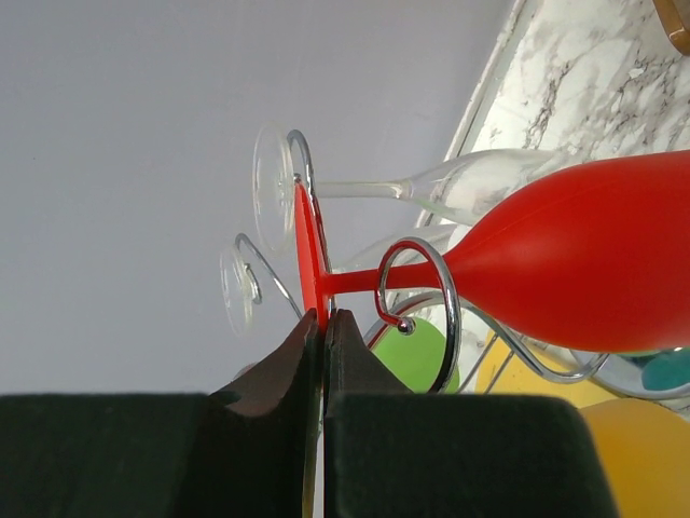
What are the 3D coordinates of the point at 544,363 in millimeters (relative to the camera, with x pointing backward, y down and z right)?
(-459, 107, 214)

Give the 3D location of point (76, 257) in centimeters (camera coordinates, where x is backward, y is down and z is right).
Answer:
(-45.8, -0.8, -29.9)

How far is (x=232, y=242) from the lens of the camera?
537 millimetres

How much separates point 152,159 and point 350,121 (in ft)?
0.740

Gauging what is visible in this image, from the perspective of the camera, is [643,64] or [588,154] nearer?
[643,64]

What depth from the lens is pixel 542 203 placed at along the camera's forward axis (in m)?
0.151

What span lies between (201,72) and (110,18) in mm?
81

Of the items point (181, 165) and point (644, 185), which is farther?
point (181, 165)

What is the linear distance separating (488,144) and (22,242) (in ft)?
1.740

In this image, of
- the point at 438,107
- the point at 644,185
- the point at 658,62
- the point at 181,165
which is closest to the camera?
the point at 644,185

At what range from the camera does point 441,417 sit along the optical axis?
3.2cm

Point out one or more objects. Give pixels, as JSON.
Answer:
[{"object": "wine glass rack", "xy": [447, 313]}]

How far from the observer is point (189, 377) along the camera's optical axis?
0.650m

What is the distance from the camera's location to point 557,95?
0.439 metres

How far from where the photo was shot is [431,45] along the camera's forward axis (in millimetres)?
488

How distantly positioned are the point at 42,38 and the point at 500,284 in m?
0.403

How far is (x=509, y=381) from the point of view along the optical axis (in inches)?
19.62

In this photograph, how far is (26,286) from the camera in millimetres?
451
